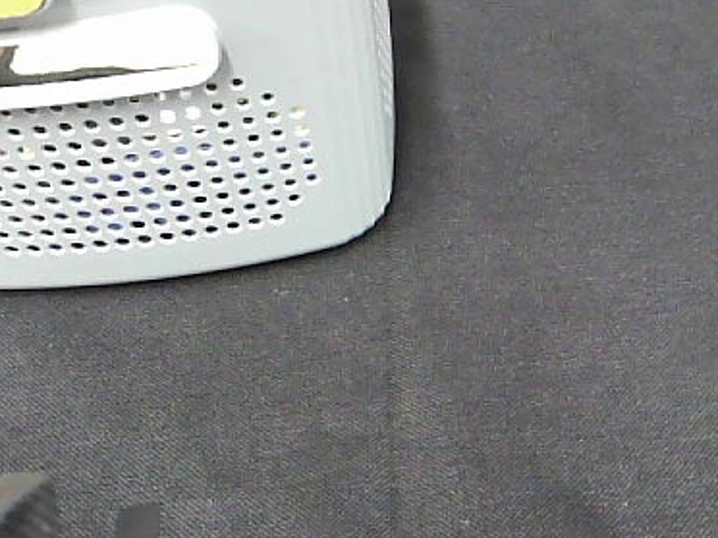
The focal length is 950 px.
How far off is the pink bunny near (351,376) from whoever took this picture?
Not in frame
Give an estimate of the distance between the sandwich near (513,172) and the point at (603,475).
Not found
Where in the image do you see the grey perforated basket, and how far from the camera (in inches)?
(147,162), 16.3 inches
